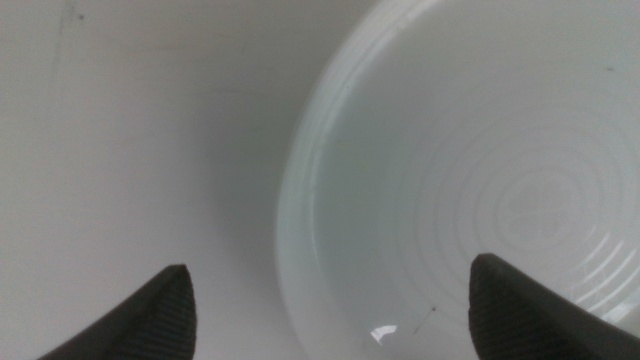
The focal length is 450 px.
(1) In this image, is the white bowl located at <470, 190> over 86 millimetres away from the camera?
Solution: yes
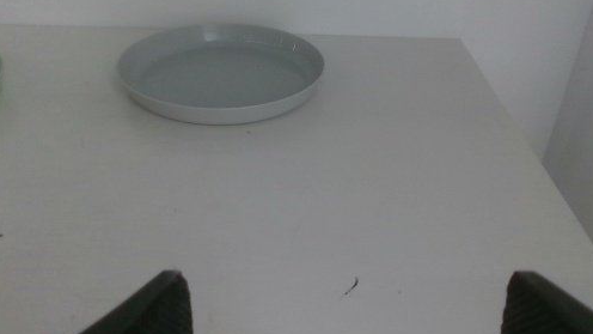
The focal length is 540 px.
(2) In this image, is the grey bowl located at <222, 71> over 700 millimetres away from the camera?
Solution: no
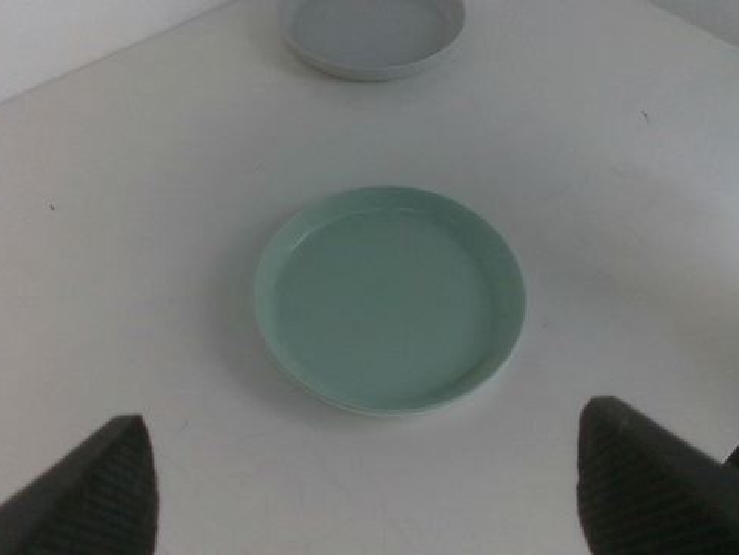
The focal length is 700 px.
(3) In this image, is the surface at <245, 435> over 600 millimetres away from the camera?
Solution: no
